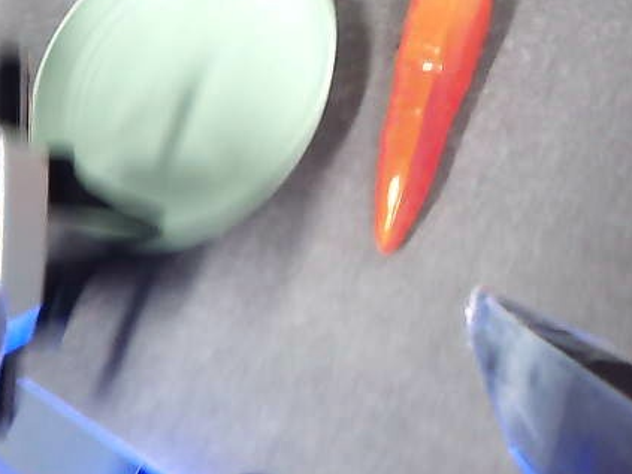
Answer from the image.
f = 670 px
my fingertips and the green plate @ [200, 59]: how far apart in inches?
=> 11.8 inches
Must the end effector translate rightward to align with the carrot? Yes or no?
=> Yes
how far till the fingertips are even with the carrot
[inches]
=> 7.8 inches
